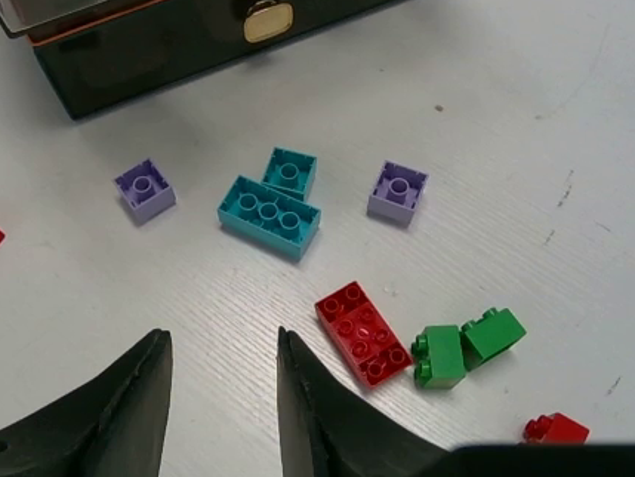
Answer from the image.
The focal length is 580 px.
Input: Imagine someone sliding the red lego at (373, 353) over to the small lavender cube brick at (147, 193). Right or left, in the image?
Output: left
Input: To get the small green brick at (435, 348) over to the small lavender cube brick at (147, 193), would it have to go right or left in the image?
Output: left
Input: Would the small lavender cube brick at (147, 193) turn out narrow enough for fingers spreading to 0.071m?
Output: yes
